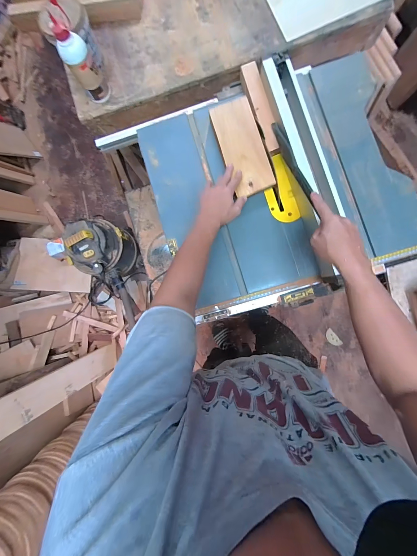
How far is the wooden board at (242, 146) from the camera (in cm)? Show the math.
Edge pixels: (225, 102), (258, 192)
Actual span ≈ 25.6 cm
Span in pixels = √((258 − 225)² + (192 − 102)²) = 96 px
Focal length ≈ 230 px
Distance from the camera = focal length × actual span ÷ span in pixels = 230 × 25.6 ÷ 96 = 61.3 cm
